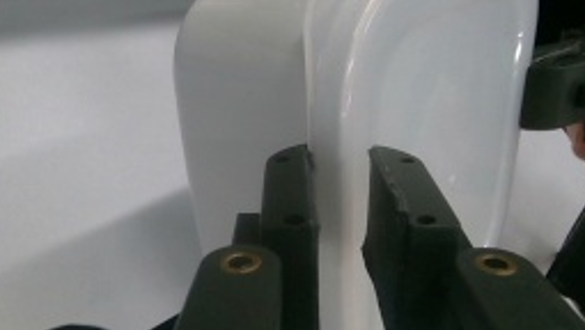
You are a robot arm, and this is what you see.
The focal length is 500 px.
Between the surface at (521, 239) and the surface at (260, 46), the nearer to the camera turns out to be the surface at (260, 46).
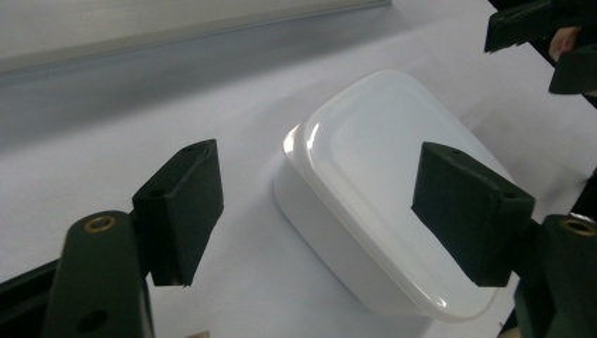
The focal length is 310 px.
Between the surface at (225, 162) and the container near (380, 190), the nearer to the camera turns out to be the container near (380, 190).
